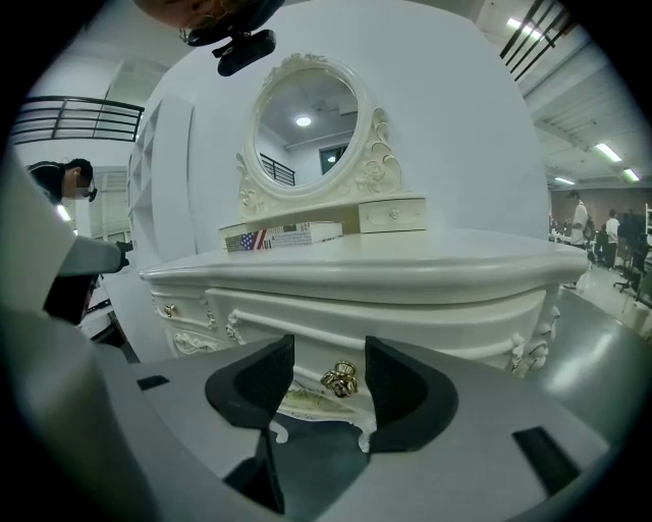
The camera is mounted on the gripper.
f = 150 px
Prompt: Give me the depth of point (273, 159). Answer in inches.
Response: Estimated at 21.9in.

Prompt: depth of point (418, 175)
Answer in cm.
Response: It's 40.7cm away.

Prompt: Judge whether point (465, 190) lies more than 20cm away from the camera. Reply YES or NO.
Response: YES

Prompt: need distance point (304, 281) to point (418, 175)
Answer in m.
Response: Estimated: 0.510m.

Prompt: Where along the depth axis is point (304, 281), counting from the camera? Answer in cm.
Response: About 11.1cm.

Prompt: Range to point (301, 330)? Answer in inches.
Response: 4.3in.

